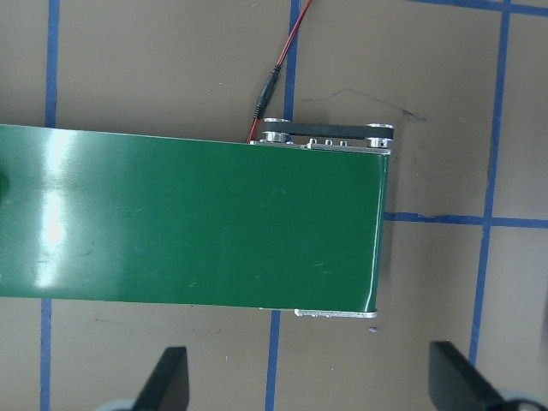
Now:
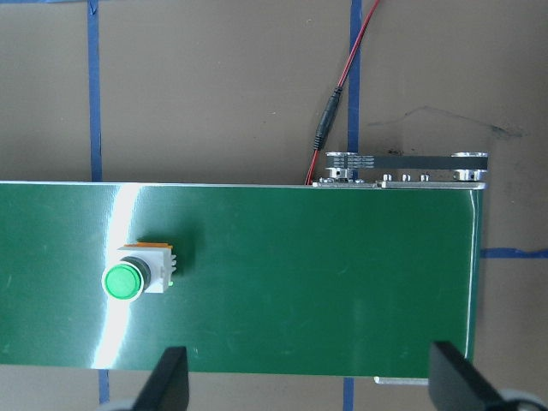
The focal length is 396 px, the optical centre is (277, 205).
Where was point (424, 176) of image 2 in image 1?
[343, 142]
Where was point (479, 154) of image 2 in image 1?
[386, 126]
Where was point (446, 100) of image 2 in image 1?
[367, 85]
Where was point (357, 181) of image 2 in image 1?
[288, 143]
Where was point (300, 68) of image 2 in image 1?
[245, 46]
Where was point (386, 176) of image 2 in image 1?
[312, 140]
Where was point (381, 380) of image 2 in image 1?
[300, 312]
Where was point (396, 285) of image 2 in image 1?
[315, 232]
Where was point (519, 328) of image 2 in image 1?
[418, 281]
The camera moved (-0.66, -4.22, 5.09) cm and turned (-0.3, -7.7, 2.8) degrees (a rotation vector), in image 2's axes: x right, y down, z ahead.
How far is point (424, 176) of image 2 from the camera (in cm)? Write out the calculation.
Same point in image 1: (343, 142)
Lens distortion: small
With the camera's turn undone = (343, 142) rotated by (0.3, 7.7, -2.8) degrees = (396, 133)
Parallax in y = 133 − 176 = -43 px
Pixels from centre = 133 − 205 = -72 px
Depth = (focal length × move down − pixels from centre × move ahead) / parallax = (396 × (-4.22) − (-72) × 5.09) / (-43) = (-1671.12 − (-366.48)) / (-43) = -1304.64 / (-43) = 30.3 cm
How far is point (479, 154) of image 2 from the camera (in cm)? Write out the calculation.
Same point in image 1: (386, 126)
Lens distortion: small
With the camera's turn undone = (386, 126) rotated by (0.3, 7.7, -2.8) degrees = (442, 113)
Parallax in y = 113 − 154 = -41 px
Pixels from centre = 113 − 205 = -92 px
Depth = (focal length × move down − pixels from centre × move ahead) / parallax = (396 × (-4.22) − (-92) × 5.09) / (-41) = (-1671.12 − (-468.28)) / (-41) = -1202.84 / (-41) = 29.3 cm
